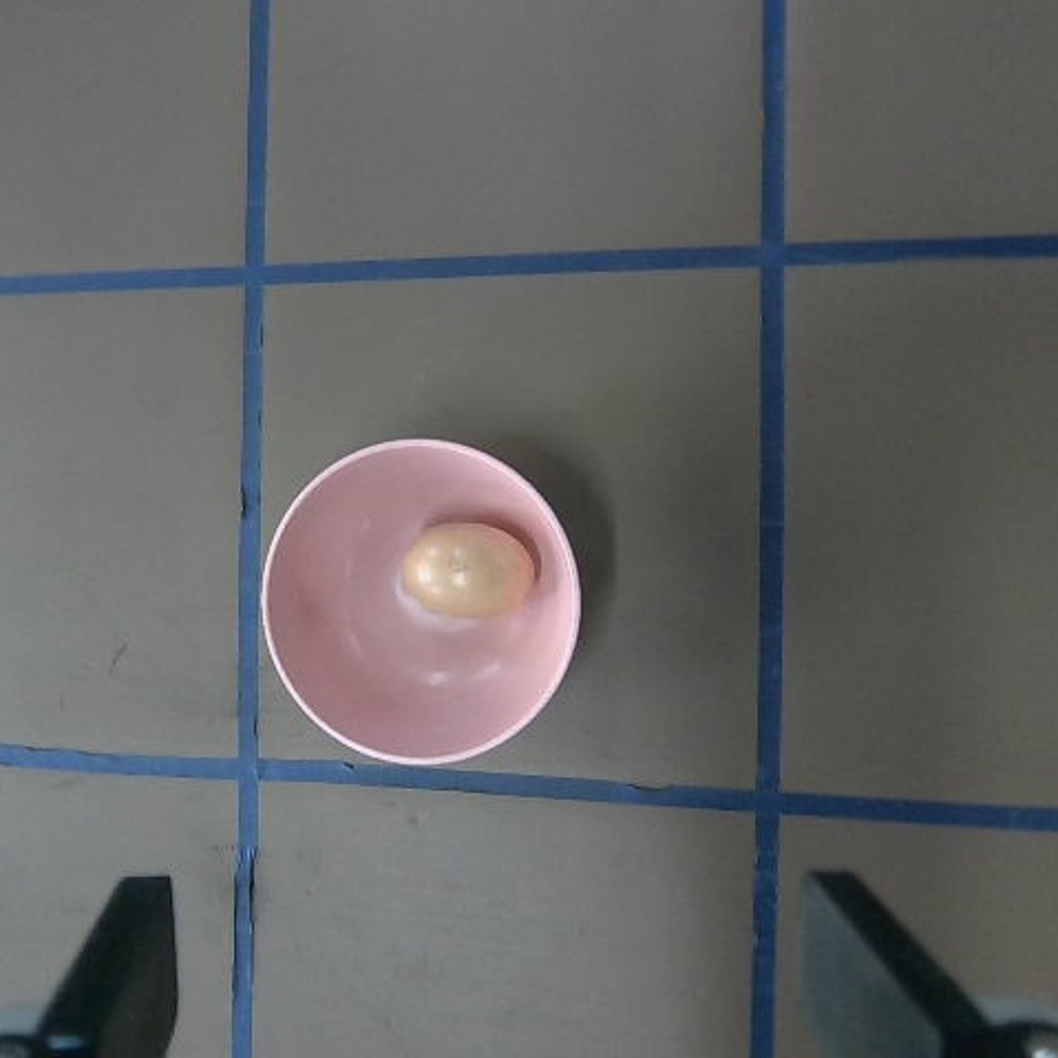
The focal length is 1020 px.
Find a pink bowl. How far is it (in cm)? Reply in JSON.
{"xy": [407, 683], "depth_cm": 47.1}
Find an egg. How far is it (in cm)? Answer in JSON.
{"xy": [467, 570], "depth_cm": 43.7}
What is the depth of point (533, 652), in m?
0.442
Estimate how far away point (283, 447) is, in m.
0.496
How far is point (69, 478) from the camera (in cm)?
52.0
